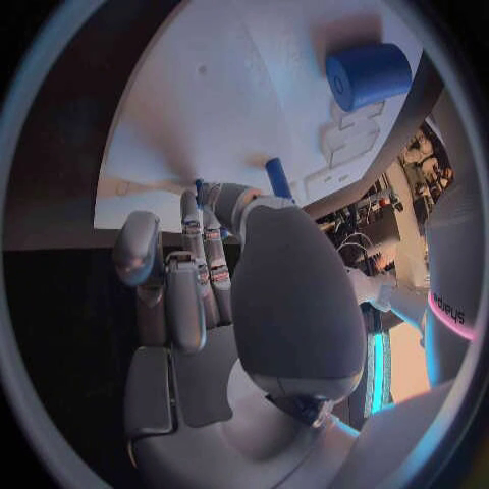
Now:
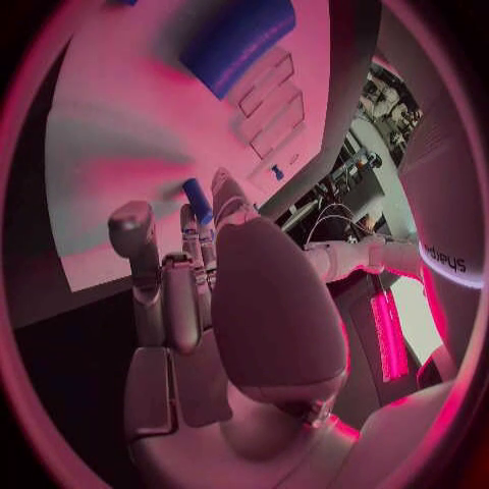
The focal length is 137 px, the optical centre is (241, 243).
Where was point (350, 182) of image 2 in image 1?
[371, 217]
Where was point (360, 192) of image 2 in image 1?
[377, 229]
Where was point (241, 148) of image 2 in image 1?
[316, 151]
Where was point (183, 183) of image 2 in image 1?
[270, 160]
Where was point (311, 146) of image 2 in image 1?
[358, 172]
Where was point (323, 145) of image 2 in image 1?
[365, 174]
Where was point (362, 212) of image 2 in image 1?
[375, 249]
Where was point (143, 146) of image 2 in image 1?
[260, 102]
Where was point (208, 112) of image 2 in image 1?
[315, 109]
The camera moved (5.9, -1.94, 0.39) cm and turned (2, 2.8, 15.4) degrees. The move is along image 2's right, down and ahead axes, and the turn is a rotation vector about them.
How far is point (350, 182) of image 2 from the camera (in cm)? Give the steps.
In image 1: (371, 217)
Lens distortion: too large to triangulate
Depth ≈ 116.4 cm
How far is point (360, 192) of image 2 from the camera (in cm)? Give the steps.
In image 1: (377, 229)
Lens distortion: too large to triangulate
Depth ≈ 109.5 cm
